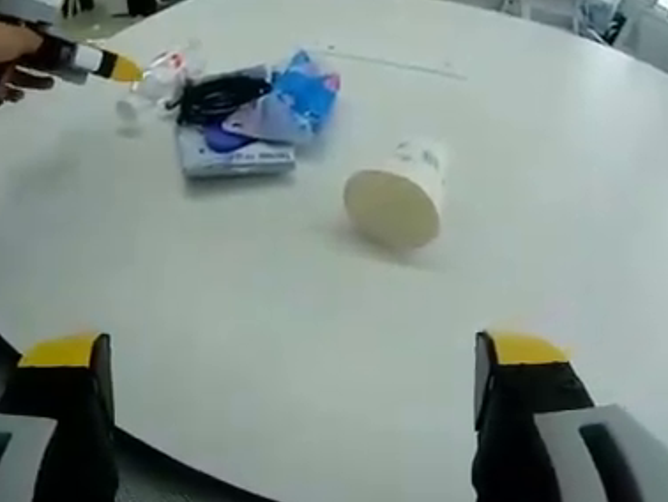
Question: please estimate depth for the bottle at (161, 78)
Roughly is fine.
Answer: 39 centimeters.

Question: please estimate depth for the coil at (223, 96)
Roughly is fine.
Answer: 40 centimeters.

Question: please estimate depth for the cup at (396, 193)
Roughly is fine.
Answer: 26 centimeters.

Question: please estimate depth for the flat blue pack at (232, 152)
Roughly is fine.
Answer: 35 centimeters.

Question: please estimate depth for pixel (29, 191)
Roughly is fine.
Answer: 30 centimeters.

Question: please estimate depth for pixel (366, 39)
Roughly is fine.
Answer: 59 centimeters.

